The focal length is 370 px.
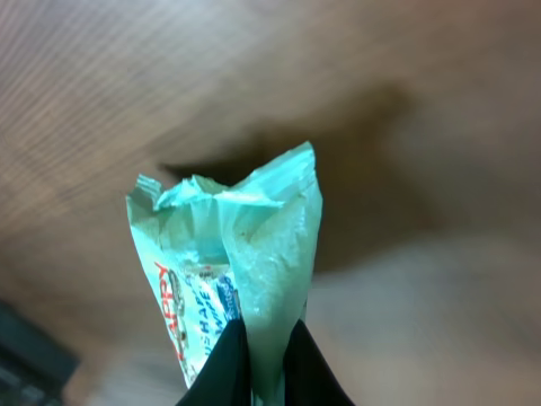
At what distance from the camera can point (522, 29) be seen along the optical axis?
70mm

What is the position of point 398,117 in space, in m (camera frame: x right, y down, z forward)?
(0.032, -0.021, 0.090)

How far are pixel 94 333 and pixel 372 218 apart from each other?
0.291m

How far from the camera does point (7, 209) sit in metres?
0.206

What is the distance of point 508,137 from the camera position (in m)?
0.084

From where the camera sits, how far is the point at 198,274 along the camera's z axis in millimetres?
104

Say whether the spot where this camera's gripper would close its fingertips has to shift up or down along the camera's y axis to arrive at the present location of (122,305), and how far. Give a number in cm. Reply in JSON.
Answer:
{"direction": "down", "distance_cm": 3.4}

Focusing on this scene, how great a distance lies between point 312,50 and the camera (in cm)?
8.6

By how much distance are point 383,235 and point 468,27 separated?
0.064 meters

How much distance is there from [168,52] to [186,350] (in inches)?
3.56

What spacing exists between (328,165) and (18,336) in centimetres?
41.5

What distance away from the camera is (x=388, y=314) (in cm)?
14.5

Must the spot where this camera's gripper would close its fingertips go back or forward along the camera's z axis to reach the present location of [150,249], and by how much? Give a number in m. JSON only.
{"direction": "forward", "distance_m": 0.020}

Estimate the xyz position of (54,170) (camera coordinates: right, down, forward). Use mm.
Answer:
(-97, -14, 162)

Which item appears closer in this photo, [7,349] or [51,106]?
[51,106]

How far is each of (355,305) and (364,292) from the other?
0.010 meters

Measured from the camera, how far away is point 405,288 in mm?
132

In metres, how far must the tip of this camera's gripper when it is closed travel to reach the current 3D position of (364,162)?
0.054

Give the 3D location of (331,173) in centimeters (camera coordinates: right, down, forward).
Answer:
(1.8, -0.9, 10.9)

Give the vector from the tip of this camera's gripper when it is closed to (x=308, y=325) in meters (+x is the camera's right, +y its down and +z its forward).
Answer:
(0.019, 0.024, 0.079)

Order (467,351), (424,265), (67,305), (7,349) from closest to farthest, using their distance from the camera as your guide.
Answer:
(424,265)
(467,351)
(67,305)
(7,349)

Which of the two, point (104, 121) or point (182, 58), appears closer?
point (182, 58)

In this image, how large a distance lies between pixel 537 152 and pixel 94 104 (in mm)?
131

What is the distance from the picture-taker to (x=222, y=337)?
0.259 feet

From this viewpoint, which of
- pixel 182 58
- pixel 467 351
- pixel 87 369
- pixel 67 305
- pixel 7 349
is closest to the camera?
pixel 182 58

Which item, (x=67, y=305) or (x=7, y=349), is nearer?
(x=67, y=305)

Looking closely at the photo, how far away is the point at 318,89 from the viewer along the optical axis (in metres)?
0.093
